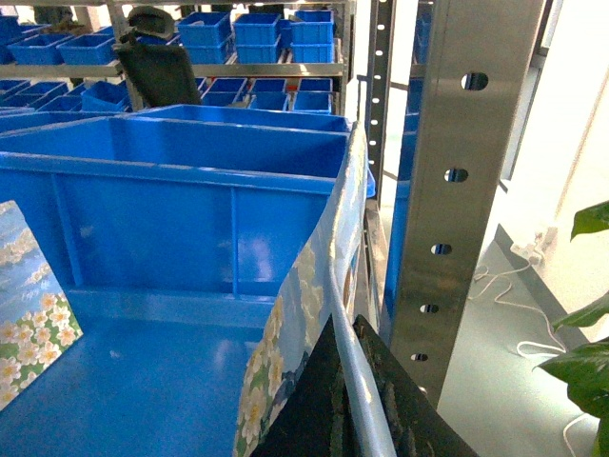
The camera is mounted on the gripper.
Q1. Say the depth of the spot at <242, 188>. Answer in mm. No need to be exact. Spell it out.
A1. Three hundred ninety millimetres.

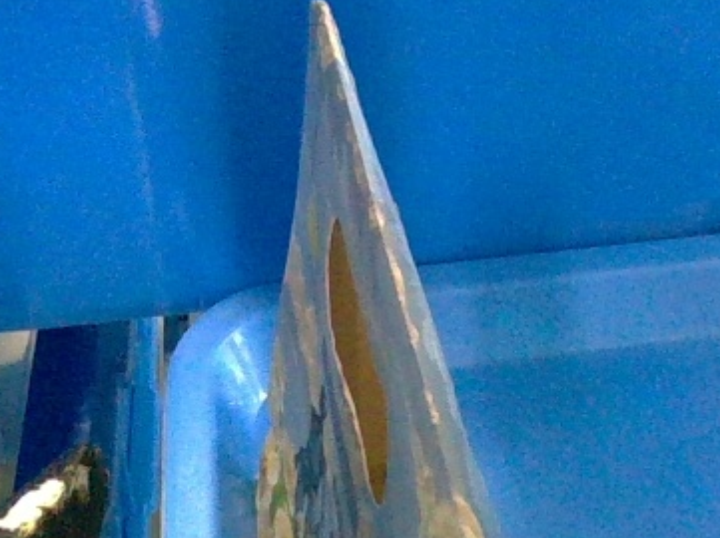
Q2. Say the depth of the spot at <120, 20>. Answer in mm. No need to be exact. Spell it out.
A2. One hundred eighty-six millimetres.

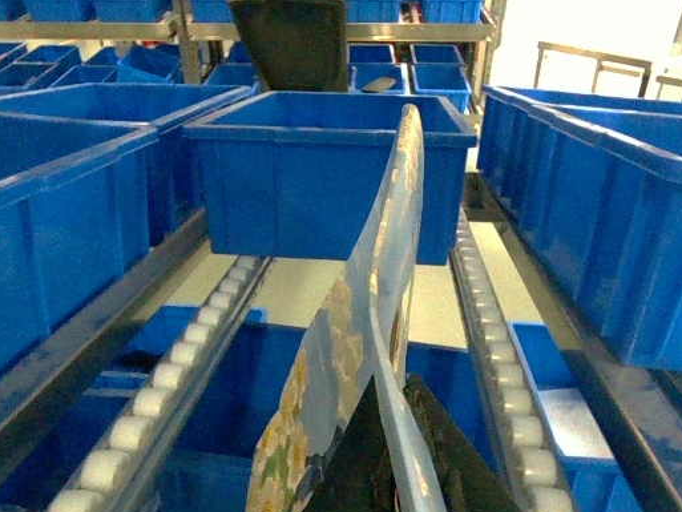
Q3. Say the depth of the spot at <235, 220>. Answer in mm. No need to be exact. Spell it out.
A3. Six hundred ninety-five millimetres.

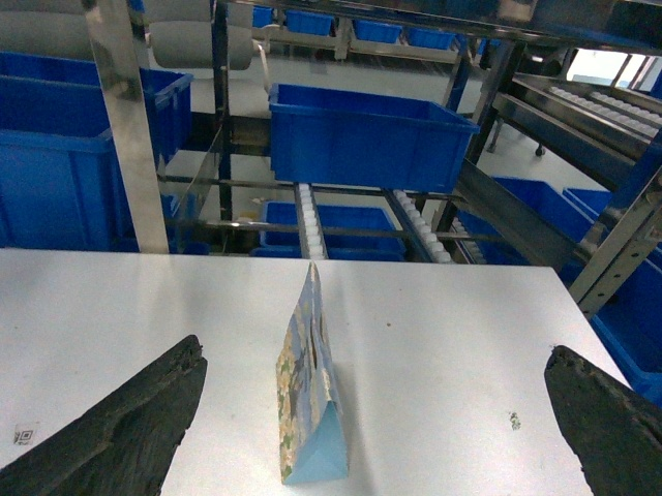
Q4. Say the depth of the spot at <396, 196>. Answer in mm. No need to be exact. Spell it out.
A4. Nine hundred seventy-one millimetres.

